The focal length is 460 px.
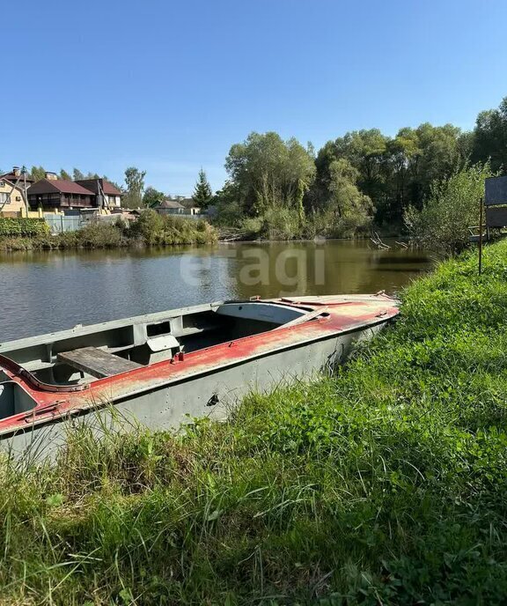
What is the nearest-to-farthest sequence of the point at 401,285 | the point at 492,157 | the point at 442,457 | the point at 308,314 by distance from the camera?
the point at 442,457 → the point at 308,314 → the point at 401,285 → the point at 492,157

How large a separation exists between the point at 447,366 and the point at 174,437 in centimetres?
306

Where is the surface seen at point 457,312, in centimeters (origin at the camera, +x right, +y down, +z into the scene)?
(299, 14, 673)

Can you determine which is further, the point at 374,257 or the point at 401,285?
the point at 374,257

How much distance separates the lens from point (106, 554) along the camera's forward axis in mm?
2471

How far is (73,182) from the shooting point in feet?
228

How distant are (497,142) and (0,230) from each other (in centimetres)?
4886

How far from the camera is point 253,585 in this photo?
2258mm

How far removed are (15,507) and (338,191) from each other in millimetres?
56965

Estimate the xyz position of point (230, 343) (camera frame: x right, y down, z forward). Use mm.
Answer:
(-305, 535, 6004)

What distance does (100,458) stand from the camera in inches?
134

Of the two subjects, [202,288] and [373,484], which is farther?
[202,288]

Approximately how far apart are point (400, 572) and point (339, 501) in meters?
0.67

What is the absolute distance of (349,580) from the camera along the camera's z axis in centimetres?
214

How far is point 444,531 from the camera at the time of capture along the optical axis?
2420 millimetres

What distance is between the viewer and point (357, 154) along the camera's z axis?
60.2 metres

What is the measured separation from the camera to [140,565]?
2.43 metres

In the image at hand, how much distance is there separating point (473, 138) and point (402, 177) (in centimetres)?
1032

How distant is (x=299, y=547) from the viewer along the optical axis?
8.04 feet

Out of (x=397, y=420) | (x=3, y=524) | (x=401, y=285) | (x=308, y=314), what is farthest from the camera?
(x=401, y=285)

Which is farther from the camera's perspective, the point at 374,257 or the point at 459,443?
the point at 374,257

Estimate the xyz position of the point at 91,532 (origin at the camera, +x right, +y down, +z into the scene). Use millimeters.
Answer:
(-926, 1307, 2617)

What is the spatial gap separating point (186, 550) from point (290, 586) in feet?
1.99
